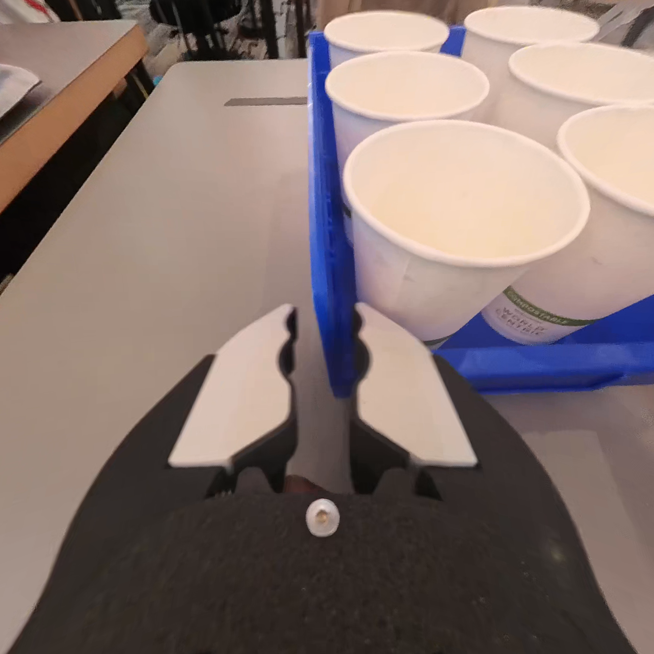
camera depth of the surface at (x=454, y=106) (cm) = 14.7
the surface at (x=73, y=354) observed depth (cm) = 19.5
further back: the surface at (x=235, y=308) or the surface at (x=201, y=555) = surface at (x=235, y=308)
